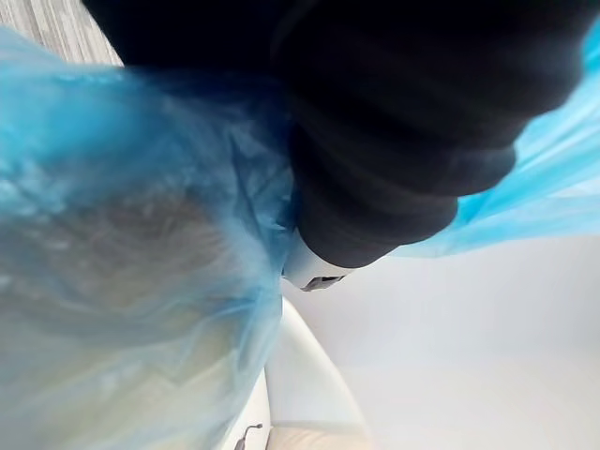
Is the distance from the camera to the surface at (198, 95) smaller than the distance from the camera to the surface at (555, 35)? Answer: no
Range to the surface at (100, 288)? Answer: 0.10 m
Which is the more distant of the surface at (217, 224) and the surface at (394, 243)? Answer: the surface at (217, 224)
The surface at (98, 424) — depth? Answer: 0.09 m
Less than 0.2 m from the camera: is that where the surface at (111, 255) is? Answer: yes
How far is the surface at (217, 224) located from the surface at (394, 243)? Answer: 0.06 m
how far between the surface at (111, 255) and the surface at (98, 424) Answer: 0.06 m
